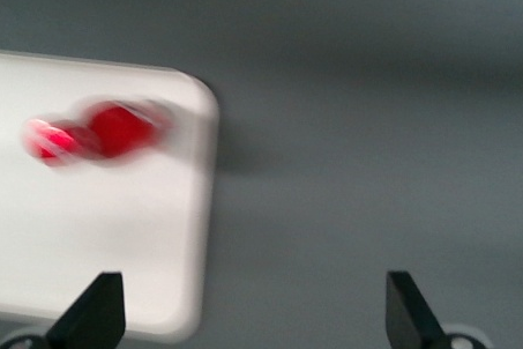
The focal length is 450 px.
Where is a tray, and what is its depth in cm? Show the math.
Position in the image: (43, 244)
Edge pixels: (36, 318), (65, 60)
Size in pixels = sqrt((65 - 36)^2 + (318 - 60)^2) = 260 px
Real size: about 27.0 cm
Distance = focal length * real size / size in pixels = 450 * 27.0 / 260 = 46.7 cm
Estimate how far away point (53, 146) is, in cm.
32.6
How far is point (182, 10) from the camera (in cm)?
43.6
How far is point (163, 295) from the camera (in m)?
0.453
